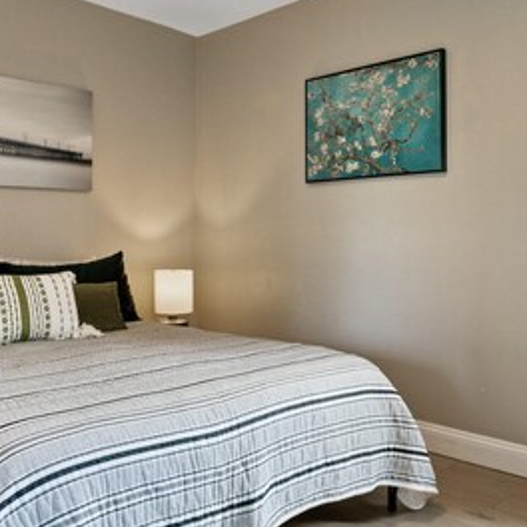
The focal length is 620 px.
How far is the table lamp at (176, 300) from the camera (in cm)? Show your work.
Endpoints: (173, 269), (173, 324)
Real size ≈ 33.9 cm
Size in the image = 324 − 269 = 55 px
Distance from the camera = focal length × real size ÷ size in the image = 620 × 33.9 ÷ 55 = 382.1 cm
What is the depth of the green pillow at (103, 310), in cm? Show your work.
Endpoints: (75, 285), (126, 326)
Real size ≈ 33.5 cm
Size in the image = √((126 − 75)² + (326 − 285)²) = 65 px
Distance from the camera = focal length × real size ÷ size in the image = 620 × 33.5 ÷ 65 = 319.5 cm
